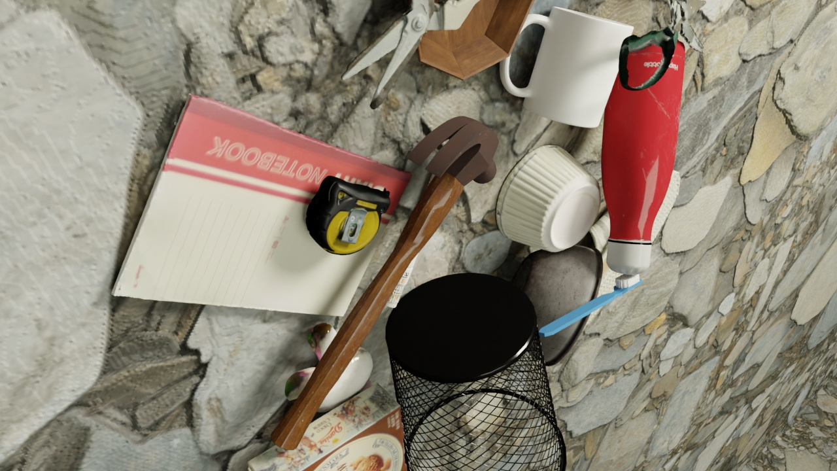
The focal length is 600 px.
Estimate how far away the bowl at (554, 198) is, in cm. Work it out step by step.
Opposite edges: (548, 145), (548, 251)
Actual size ~ 11.5 cm
Size in pixels = 251 - 145 = 106 px
Distance from the camera = focal length * actual size / size in pixels = 600 * 11.5 / 106 = 65.1 cm
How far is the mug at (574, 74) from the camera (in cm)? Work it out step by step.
Opposite edges: (580, 12), (543, 117)
Actual size ~ 10.2 cm
Size in pixels = sqrt((580 - 543)**2 + (117 - 12)**2) = 111 px
Distance from the camera = focal length * actual size / size in pixels = 600 * 10.2 / 111 = 55.1 cm
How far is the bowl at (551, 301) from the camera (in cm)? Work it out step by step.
Opposite edges: (549, 252), (549, 366)
Actual size ~ 13.0 cm
Size in pixels = 366 - 252 = 114 px
Distance from the camera = focal length * actual size / size in pixels = 600 * 13.0 / 114 = 68.4 cm
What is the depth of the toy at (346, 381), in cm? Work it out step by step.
Opposite edges: (326, 322), (289, 400)
Actual size ~ 8.4 cm
Size in pixels = sqrt((326 - 289)**2 + (400 - 322)**2) = 86 px
Distance from the camera = focal length * actual size / size in pixels = 600 * 8.4 / 86 = 58.6 cm
